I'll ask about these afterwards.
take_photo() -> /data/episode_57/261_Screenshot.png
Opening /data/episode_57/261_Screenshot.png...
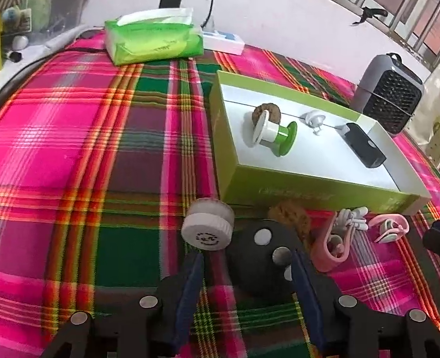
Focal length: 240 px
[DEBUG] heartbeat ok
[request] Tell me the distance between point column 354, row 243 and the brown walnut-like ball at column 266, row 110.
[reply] 134 mm.
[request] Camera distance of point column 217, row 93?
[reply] 213 mm.
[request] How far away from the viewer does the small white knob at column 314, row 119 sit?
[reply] 264 mm.
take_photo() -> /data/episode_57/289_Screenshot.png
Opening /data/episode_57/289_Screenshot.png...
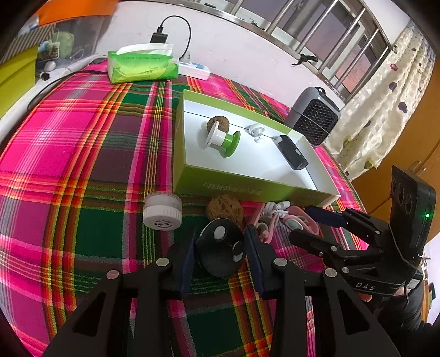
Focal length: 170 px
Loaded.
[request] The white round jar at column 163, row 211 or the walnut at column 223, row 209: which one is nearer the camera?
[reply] The white round jar.
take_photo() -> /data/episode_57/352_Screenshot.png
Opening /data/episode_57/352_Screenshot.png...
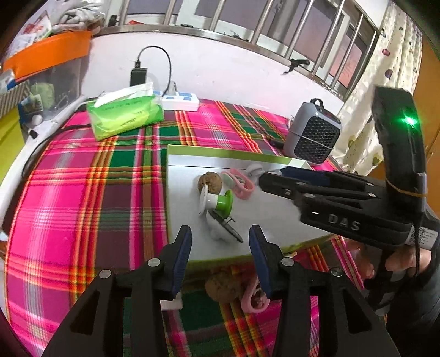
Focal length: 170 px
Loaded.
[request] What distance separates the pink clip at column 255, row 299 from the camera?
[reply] 127 mm.
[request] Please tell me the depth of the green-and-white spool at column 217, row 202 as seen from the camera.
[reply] 175 mm.
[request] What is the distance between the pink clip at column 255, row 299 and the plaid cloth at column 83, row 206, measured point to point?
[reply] 205 mm.
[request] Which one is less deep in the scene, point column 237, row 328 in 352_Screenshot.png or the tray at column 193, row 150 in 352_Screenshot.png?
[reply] Point column 237, row 328 in 352_Screenshot.png.
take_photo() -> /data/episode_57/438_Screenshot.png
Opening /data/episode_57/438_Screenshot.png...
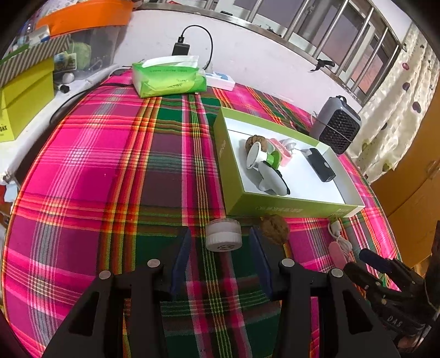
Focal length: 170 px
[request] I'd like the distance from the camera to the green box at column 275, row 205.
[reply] 146 mm.
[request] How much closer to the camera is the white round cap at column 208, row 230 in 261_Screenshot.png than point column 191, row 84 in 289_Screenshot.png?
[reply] 195 mm.
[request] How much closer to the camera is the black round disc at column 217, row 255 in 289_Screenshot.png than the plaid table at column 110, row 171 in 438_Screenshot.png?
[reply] 29 mm.
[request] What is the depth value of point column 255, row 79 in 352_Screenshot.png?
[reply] 477 mm.
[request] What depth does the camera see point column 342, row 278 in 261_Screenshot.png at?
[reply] 144 mm.
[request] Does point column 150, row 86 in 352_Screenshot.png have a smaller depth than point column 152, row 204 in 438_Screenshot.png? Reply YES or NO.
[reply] NO.
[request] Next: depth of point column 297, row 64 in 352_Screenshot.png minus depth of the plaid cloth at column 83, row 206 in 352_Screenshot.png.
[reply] 296 mm.
